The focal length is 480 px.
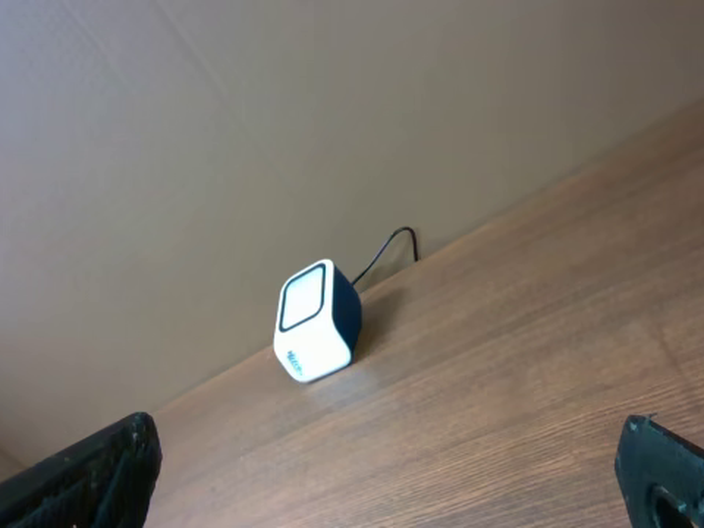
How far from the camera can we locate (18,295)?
78.9 centimetres

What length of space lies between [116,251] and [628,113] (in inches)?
28.07

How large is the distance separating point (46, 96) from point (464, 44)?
0.526m

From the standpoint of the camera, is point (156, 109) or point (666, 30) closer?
point (666, 30)

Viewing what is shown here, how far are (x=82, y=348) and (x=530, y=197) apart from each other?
29.35 inches

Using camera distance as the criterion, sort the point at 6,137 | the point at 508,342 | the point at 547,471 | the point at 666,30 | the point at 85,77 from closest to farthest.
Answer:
the point at 547,471
the point at 508,342
the point at 666,30
the point at 85,77
the point at 6,137

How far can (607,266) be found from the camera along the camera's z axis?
38.8 cm

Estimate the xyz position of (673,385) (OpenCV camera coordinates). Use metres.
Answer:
(0.192, 0.072, 0.268)

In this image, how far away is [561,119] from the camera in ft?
1.792

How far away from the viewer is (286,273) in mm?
699

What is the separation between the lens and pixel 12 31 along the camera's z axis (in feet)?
1.966

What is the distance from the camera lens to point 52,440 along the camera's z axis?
0.939 m

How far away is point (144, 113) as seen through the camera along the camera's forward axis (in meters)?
0.621

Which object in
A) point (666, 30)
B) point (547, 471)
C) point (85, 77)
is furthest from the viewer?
point (85, 77)

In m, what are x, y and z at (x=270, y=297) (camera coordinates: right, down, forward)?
(-0.119, 0.049, 0.722)

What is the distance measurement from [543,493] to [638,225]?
262 millimetres

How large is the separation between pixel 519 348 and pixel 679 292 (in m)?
0.123

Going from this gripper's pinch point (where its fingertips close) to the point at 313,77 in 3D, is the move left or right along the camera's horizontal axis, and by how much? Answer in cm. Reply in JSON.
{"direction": "left", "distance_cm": 5.2}

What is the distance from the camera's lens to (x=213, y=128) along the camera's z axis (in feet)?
2.022

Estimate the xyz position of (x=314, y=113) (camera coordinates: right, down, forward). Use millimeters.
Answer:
(-45, -185, 589)

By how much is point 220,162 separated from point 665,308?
530 mm

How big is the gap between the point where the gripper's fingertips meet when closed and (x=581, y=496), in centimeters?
22.0

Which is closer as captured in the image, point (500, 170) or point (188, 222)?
point (500, 170)

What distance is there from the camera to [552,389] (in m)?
0.325

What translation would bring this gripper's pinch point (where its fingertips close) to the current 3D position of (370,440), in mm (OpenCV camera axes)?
(9, 118, 316)

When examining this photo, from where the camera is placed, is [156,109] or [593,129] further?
[156,109]

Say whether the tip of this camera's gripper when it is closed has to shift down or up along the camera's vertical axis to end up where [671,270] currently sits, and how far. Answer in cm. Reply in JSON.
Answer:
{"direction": "up", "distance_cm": 3.0}
